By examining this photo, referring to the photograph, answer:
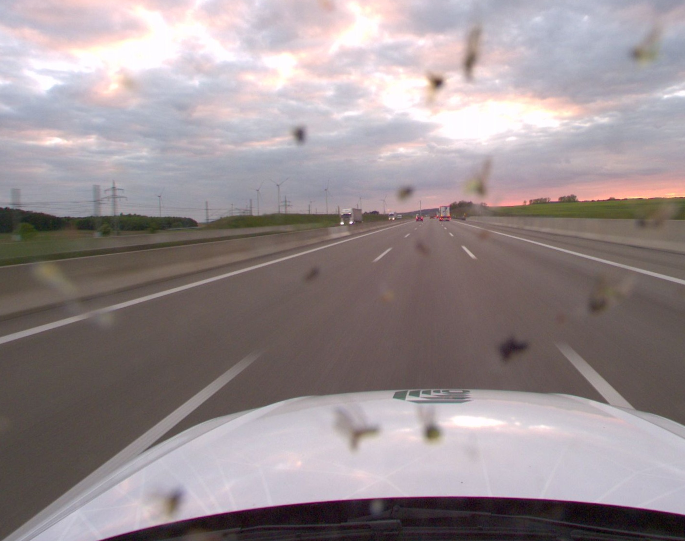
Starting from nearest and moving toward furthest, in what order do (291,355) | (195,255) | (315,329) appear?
(291,355) → (315,329) → (195,255)

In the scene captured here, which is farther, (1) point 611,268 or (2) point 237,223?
(2) point 237,223

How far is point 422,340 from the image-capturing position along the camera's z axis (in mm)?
5921

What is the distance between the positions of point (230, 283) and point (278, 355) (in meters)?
6.94

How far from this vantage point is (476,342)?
5.64 m

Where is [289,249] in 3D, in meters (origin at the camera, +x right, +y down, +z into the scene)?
(-2.30, -1.04, 23.04)

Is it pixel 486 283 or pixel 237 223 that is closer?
pixel 486 283

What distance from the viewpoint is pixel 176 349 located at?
6.28 m

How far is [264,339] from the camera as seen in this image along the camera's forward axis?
21.2 ft

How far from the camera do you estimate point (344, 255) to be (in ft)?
64.6

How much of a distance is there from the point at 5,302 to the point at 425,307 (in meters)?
6.78

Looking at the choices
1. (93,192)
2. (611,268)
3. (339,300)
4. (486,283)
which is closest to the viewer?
(339,300)

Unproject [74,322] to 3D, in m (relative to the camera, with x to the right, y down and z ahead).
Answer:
(-4.01, 0.74, 8.30)

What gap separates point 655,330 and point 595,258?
1009cm

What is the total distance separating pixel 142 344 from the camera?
21.9 feet

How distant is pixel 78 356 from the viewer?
246 inches

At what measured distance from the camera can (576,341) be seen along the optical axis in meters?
5.35

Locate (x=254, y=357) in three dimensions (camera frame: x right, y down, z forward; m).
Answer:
(-0.91, 0.93, 5.66)

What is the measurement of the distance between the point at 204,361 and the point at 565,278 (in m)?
8.14

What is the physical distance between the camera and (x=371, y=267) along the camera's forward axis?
14608 mm

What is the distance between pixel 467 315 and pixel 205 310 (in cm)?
454

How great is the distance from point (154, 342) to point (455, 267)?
8.96m

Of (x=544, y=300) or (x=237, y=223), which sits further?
(x=237, y=223)
